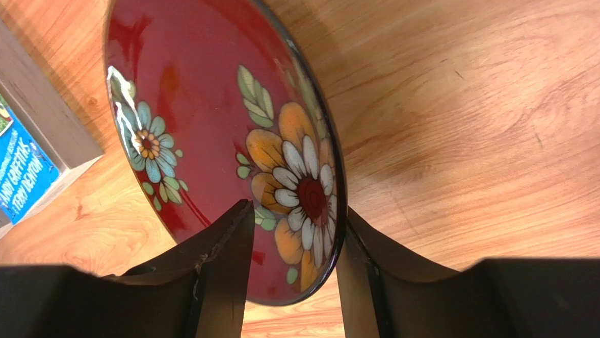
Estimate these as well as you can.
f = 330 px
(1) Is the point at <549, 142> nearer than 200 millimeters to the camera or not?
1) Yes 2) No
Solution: 1
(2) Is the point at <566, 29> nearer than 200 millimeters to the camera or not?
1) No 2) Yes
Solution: 2
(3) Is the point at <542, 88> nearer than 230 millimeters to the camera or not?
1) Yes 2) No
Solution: 1
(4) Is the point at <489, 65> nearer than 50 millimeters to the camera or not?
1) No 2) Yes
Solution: 1
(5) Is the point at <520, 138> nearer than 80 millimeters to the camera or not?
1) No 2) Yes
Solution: 1
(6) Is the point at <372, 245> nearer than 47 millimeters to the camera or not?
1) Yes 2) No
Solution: 2
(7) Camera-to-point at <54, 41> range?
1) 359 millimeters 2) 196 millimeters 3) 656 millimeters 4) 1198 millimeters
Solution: 2
